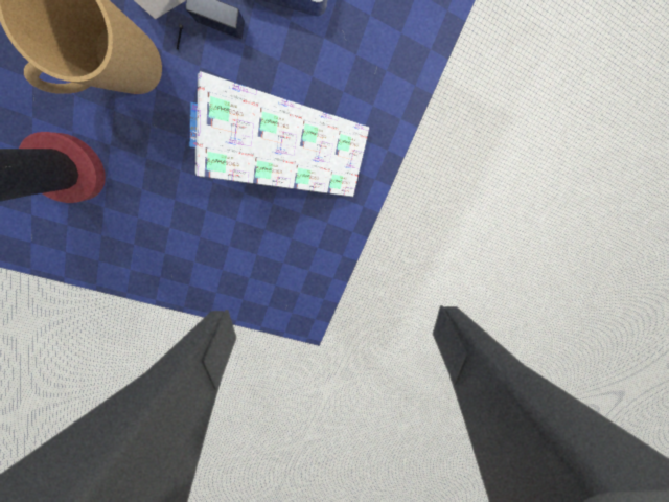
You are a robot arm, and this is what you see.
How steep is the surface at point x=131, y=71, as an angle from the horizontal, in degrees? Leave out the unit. 86
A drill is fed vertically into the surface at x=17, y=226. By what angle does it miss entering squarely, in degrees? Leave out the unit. 0
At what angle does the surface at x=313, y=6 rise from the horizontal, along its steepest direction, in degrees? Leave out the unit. 90
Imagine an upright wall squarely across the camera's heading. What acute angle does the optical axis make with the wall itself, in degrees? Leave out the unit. 22
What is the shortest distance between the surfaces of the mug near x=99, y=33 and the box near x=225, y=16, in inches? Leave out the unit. 2.2
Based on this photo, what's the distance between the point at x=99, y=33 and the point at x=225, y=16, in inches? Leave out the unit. 6.2
